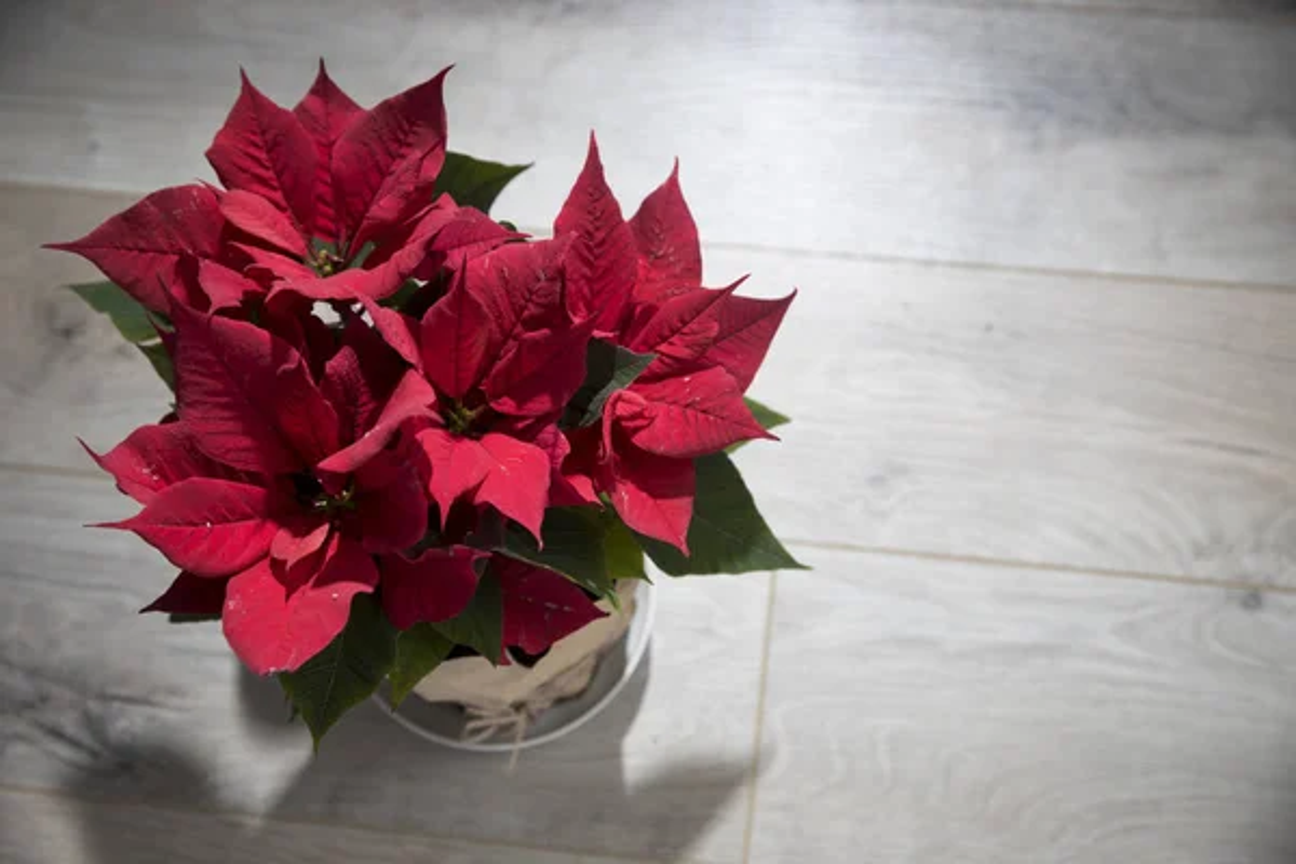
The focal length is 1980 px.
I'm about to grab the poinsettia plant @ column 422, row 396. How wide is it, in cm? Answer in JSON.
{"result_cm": 32.8}
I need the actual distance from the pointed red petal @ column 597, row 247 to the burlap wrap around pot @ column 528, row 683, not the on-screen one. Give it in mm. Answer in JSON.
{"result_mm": 325}
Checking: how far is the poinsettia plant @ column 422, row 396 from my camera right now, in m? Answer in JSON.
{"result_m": 0.808}
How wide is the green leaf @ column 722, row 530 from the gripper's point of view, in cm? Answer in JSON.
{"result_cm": 6.1}
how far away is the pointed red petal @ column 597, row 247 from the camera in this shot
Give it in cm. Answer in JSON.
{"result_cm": 86.9}
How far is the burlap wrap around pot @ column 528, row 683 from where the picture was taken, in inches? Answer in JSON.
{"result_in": 43.4}
